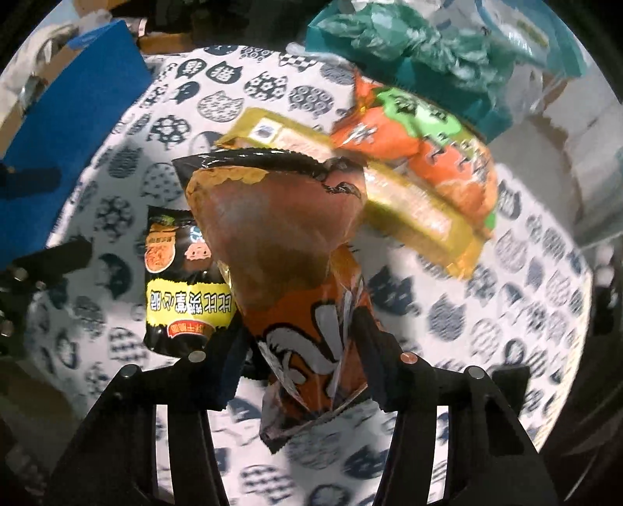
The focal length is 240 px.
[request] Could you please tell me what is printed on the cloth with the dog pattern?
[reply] The cloth's pattern shows cats, not dogs.
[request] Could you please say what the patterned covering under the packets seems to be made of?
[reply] Woven fabric
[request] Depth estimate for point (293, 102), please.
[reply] Judging by eye, point (293, 102) is 188mm from the camera.
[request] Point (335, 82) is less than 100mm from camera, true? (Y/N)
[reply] N
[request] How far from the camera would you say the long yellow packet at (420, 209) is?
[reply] The long yellow packet at (420, 209) sits 147mm from the camera.
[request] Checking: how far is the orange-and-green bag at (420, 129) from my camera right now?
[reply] The camera is separated from the orange-and-green bag at (420, 129) by 118mm.
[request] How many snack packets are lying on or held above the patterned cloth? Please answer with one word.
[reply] Four
